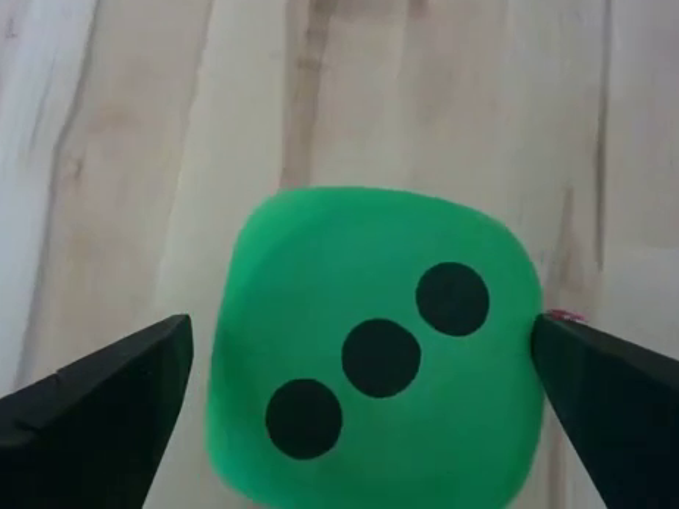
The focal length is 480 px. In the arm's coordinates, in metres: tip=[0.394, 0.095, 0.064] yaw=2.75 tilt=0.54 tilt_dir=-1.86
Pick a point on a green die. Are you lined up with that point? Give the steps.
Green die: at (374, 408)
Going straight down, the gripper lands at: (365, 331)
Error right in the picture ≈ 0.001 m
Error up in the picture ≈ -0.017 m
Picture right, in the arm's axes = (cos(yaw), sin(yaw)) = (cos(2.75), sin(2.75)) = (-0.924, 0.382)
Picture up, in the arm's axes = (-sin(yaw), cos(yaw)) = (-0.382, -0.924)
Move = error right * picture right + error up * picture up = 0.001 * (-0.924, 0.382) + (-0.017) * (-0.382, -0.924) = (0.006, 0.016) m
New position = tip + move = (0.394, 0.095) + (0.006, 0.016) = (0.400, 0.111) m
Length of the move = sqrt(0.006^2 + 0.016^2) = 0.017 m
Lined up (within 0.02 m)? 0.017 < 0.02, so yes
